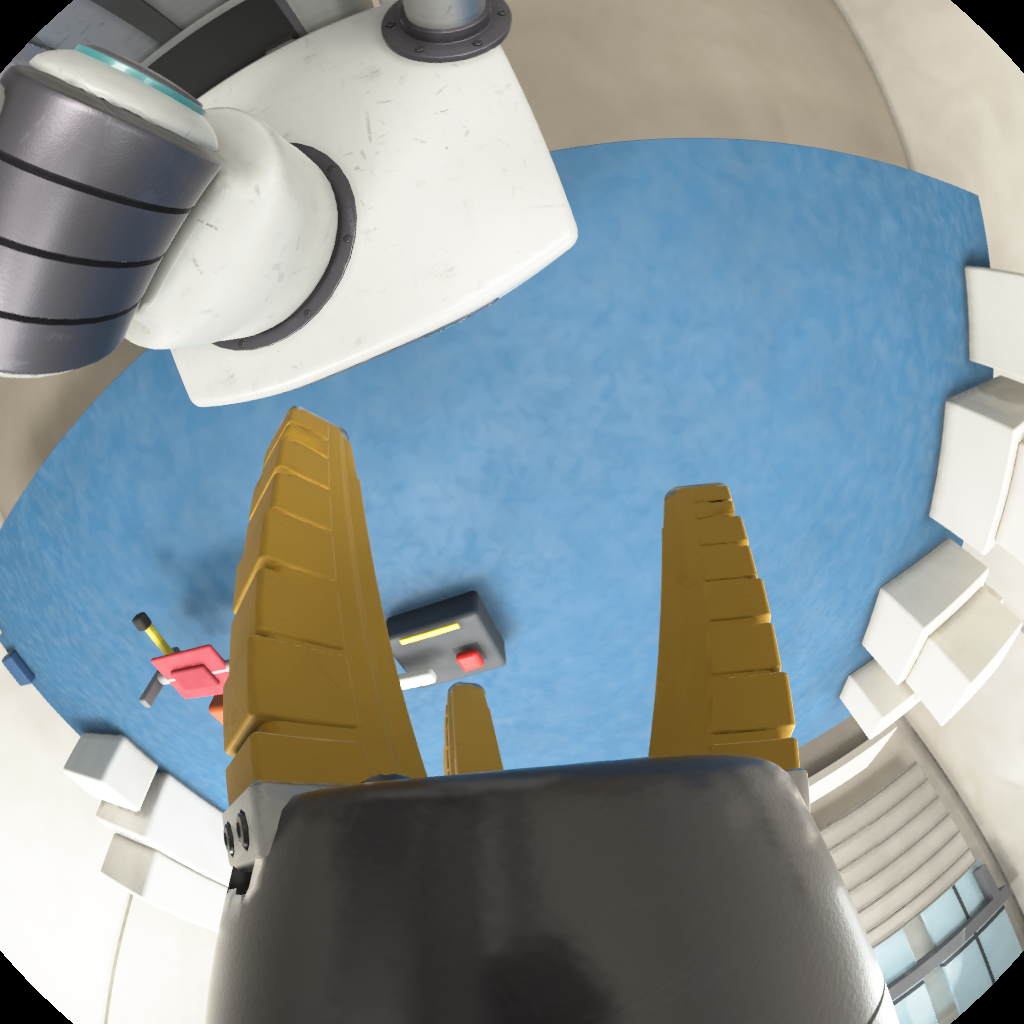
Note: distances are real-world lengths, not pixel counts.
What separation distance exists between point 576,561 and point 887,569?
0.824 metres

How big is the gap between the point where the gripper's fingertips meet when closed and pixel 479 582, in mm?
441

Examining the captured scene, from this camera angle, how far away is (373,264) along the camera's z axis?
212 mm

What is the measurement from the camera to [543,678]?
0.671 metres

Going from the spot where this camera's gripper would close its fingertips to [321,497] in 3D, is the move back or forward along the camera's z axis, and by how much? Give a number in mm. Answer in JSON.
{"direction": "back", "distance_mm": 59}

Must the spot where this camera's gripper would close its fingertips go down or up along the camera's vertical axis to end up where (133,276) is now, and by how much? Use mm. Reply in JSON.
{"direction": "up", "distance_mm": 96}

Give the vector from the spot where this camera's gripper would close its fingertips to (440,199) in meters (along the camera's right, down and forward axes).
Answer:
(-0.038, -0.210, 0.062)

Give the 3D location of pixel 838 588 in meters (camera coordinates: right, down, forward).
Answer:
(0.707, 0.166, 0.671)

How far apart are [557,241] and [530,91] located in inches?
46.98

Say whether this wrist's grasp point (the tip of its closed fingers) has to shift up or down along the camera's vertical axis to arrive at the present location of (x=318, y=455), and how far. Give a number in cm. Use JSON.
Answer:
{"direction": "up", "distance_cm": 3.0}

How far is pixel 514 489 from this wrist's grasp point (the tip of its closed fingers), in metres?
0.375

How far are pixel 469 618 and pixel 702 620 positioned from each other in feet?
1.554

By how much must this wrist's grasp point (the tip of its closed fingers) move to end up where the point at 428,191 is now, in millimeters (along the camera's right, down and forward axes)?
(-46, -216, 59)

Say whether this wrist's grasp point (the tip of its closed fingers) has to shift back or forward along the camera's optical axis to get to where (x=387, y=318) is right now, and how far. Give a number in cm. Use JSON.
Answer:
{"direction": "forward", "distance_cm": 9.4}

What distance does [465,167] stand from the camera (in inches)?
7.40

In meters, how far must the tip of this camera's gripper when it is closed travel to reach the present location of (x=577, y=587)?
0.471

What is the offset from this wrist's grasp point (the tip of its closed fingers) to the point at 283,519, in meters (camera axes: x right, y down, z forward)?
(-0.034, -0.016, -0.072)

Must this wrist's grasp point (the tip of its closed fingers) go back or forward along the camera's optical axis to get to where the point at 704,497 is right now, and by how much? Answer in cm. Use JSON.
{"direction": "back", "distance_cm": 2.2}

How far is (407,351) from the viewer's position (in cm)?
42.0

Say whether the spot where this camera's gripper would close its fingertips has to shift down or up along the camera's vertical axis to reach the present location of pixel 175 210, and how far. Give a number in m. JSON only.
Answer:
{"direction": "up", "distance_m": 0.118}
